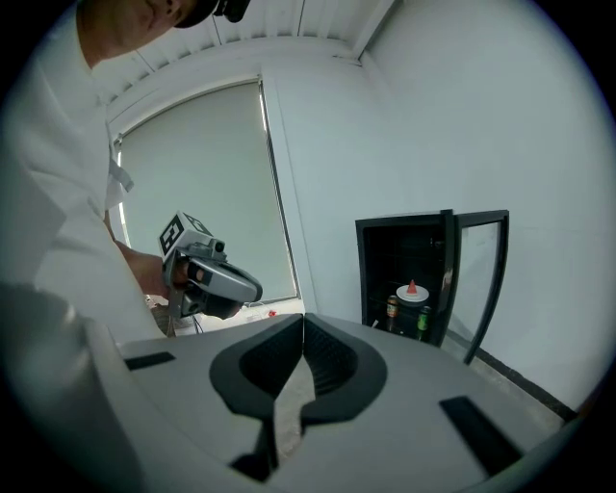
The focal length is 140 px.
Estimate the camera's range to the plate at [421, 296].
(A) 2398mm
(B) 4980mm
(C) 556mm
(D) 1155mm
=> C
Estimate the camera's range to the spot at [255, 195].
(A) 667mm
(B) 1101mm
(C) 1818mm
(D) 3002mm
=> B
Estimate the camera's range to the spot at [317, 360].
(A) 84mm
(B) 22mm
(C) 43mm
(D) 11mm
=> A
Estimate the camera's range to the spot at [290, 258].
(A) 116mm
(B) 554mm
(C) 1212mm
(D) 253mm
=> C
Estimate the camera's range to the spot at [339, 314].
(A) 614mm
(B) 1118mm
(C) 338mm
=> B
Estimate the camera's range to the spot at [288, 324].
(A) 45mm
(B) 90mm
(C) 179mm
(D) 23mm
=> B
